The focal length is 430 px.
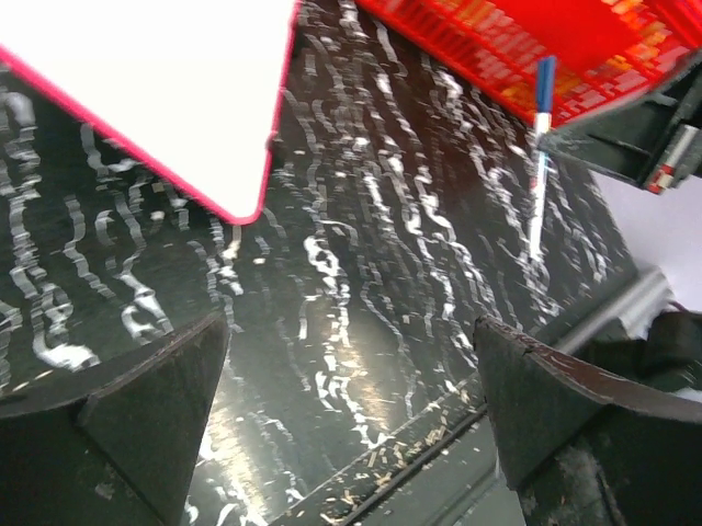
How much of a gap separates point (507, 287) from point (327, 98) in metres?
0.32

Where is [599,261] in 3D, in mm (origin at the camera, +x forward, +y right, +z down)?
(670, 390, -9)

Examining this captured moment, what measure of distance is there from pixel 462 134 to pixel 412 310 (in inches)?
10.63

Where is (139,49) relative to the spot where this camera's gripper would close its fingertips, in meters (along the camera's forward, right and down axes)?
(0.110, -0.129, -0.153)

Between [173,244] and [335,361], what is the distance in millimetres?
171

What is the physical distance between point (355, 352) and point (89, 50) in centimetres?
30.1

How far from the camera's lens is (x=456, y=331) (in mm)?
476

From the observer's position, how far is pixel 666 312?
0.50 meters

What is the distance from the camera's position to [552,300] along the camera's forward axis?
0.58 m

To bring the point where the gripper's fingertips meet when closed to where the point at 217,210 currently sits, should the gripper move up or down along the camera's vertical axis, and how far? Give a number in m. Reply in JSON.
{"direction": "up", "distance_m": 0.061}

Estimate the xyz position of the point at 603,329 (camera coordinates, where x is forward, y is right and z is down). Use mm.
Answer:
(613, 363, 90)

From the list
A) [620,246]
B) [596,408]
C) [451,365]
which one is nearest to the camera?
[596,408]

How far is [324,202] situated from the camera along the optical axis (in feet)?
1.41

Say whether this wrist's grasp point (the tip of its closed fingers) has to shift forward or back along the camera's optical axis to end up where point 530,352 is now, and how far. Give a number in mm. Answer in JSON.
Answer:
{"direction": "back", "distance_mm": 44}

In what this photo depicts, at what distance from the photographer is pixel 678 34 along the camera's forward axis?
1.541 feet

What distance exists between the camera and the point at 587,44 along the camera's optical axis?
50.7 cm

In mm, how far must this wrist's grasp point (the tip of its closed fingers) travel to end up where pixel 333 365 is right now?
250

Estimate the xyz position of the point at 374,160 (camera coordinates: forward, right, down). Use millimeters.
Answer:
(480, 25, -120)

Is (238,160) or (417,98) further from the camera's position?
(417,98)

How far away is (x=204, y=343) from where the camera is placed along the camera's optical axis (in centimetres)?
12.8

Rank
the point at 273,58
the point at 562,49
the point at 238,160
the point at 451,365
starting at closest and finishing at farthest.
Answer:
the point at 238,160 < the point at 273,58 < the point at 451,365 < the point at 562,49

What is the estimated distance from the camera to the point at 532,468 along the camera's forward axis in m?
0.10

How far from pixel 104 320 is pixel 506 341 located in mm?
289

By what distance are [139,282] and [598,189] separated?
725mm

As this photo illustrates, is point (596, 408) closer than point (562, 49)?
Yes

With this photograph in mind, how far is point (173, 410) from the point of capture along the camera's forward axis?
10.7 cm

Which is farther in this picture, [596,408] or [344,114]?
[344,114]
